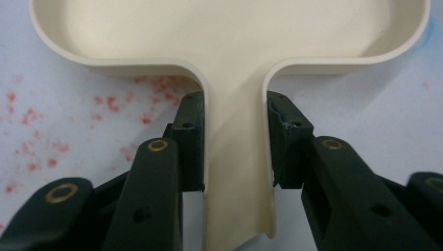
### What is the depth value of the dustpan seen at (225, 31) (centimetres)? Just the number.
10.8

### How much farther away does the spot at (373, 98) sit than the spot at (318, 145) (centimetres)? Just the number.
4.8

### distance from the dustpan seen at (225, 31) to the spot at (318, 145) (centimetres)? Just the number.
6.9

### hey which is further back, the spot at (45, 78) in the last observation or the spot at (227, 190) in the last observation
spot at (45, 78) in the last observation

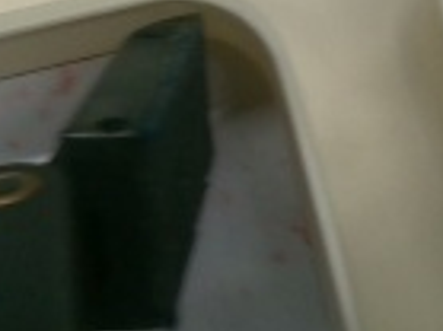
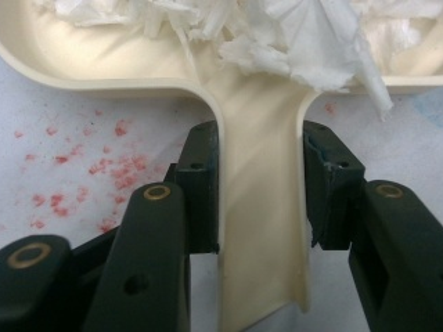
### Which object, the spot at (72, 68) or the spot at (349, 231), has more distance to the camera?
spot at (72, 68)

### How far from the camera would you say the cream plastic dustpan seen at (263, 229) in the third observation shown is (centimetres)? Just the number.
9.7

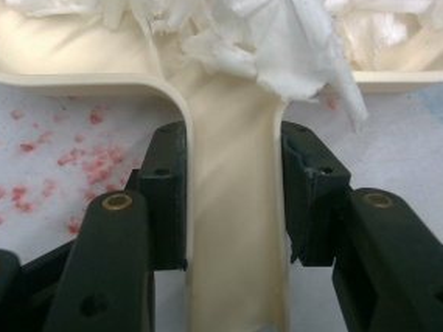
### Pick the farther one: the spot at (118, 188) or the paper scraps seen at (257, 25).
spot at (118, 188)

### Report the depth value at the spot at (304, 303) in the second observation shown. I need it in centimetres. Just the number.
10.1

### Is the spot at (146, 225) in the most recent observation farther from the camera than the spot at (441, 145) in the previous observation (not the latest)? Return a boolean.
false

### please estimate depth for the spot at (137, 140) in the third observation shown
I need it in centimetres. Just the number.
11.3

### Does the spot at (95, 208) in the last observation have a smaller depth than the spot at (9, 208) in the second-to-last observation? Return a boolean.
true

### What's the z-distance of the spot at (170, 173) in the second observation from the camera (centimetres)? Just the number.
7.8

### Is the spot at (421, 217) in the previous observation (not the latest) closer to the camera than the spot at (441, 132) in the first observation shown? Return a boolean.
true

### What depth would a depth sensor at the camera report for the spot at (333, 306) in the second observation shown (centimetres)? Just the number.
8.8

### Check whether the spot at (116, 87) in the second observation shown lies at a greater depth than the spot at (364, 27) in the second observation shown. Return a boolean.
false

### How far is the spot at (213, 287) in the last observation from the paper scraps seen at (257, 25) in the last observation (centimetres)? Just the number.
7.0

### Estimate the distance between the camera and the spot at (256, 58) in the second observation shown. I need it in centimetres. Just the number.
9.9

